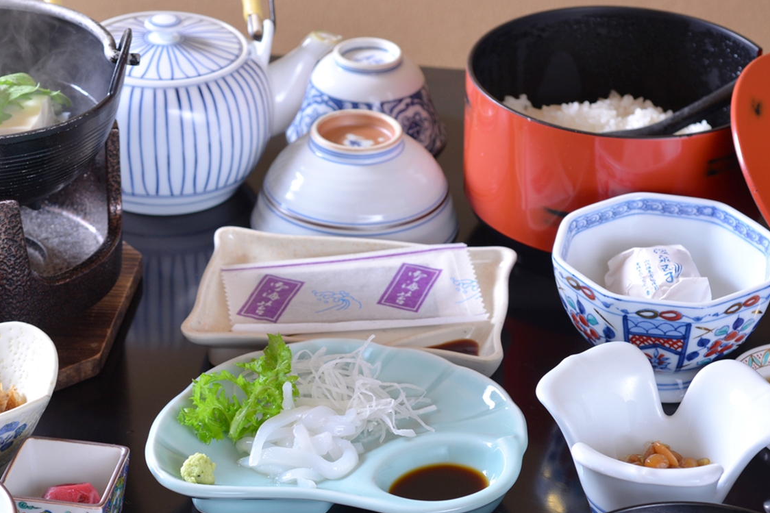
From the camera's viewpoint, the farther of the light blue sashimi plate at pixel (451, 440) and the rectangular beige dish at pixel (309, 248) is the rectangular beige dish.
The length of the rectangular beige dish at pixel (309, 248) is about 16.7 centimeters.
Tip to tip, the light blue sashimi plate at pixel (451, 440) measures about 17.9 centimeters.
